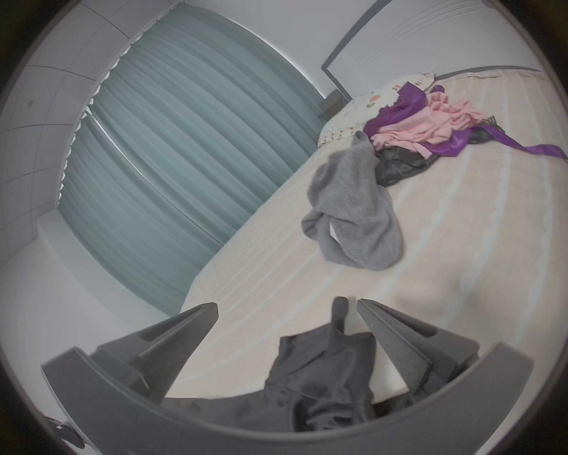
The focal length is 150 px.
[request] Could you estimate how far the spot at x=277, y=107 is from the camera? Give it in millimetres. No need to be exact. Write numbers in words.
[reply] One thousand one hundred forty-three millimetres
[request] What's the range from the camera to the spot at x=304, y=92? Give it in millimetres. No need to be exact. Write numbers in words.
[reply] One thousand one hundred thirty millimetres
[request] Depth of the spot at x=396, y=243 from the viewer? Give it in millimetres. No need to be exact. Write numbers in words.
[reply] One hundred fifty millimetres
